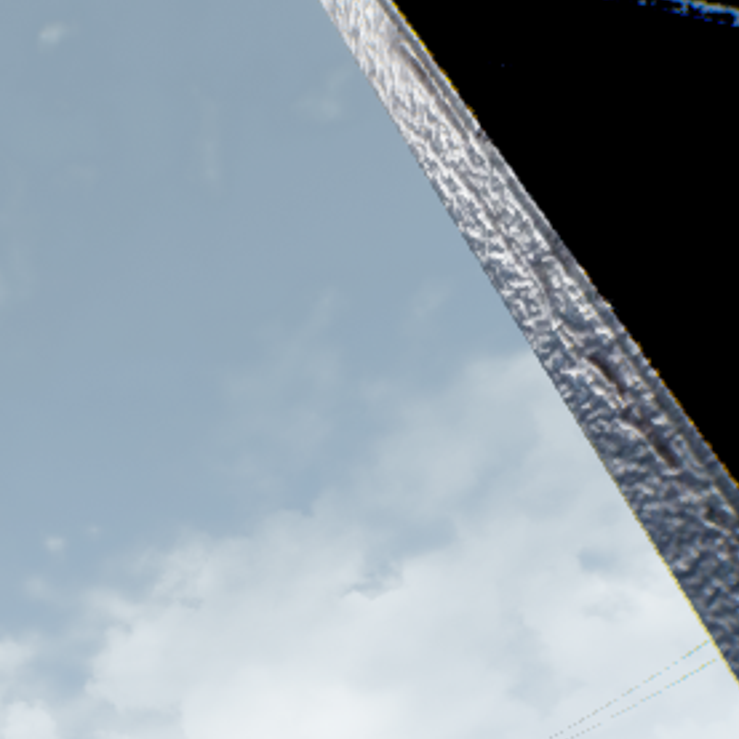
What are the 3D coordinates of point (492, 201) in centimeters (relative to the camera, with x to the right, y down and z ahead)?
(27, -39, 234)

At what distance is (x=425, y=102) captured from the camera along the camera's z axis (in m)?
2.63

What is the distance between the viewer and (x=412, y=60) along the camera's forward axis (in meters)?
2.70

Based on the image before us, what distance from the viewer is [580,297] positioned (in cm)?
205

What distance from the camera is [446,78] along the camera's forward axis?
2.55m

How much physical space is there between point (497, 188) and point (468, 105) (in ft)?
0.93

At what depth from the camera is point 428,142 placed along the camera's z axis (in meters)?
2.60

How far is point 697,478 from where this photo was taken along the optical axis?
175 centimetres

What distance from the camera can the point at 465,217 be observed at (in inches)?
95.6

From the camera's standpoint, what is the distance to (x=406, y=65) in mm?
2721

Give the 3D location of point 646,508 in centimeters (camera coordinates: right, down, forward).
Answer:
(53, 30, 184)

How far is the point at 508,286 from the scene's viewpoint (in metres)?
2.26

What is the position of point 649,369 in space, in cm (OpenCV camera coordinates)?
(53, 2, 187)
